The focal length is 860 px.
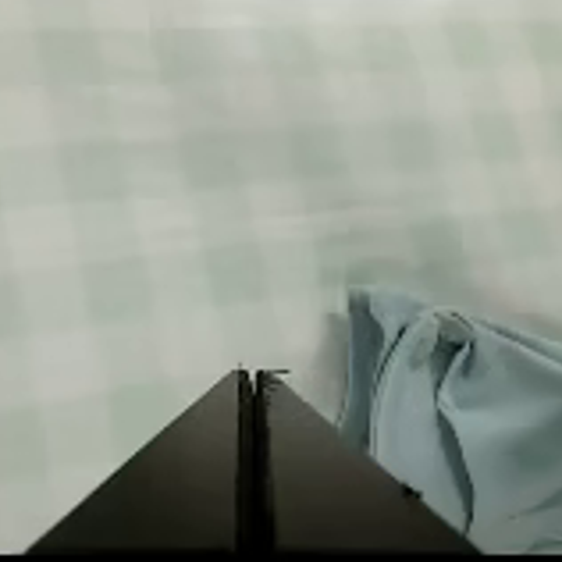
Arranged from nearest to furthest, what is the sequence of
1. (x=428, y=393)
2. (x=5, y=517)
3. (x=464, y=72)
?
(x=5, y=517)
(x=428, y=393)
(x=464, y=72)

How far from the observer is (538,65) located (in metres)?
0.68

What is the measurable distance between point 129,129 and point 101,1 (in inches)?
3.50

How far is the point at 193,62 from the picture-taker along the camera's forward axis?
567 mm

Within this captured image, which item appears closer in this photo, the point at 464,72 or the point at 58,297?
the point at 58,297

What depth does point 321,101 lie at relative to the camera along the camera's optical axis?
59.9cm

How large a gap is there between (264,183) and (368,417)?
167 millimetres

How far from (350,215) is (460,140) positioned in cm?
11.6

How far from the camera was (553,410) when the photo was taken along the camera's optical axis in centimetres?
55.8

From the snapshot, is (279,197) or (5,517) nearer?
(5,517)

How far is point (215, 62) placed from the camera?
57.3 centimetres

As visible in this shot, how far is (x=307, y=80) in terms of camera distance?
0.60 meters

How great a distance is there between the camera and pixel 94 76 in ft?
1.76

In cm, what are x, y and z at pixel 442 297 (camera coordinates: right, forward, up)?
(11.3, 60.0, -1.1)

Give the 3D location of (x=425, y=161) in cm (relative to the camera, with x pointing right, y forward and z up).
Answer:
(10.4, 62.1, 8.7)

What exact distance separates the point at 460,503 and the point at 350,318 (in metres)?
0.14

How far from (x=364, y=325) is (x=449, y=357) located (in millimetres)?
59

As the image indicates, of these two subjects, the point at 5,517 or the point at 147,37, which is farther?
the point at 147,37

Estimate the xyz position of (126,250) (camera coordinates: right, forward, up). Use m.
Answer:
(-0.095, 0.521, 0.019)

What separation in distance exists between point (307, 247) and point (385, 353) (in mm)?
88

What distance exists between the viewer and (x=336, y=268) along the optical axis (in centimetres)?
57.3

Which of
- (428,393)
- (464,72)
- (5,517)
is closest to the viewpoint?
(5,517)

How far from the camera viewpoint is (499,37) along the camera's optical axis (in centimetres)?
67.2
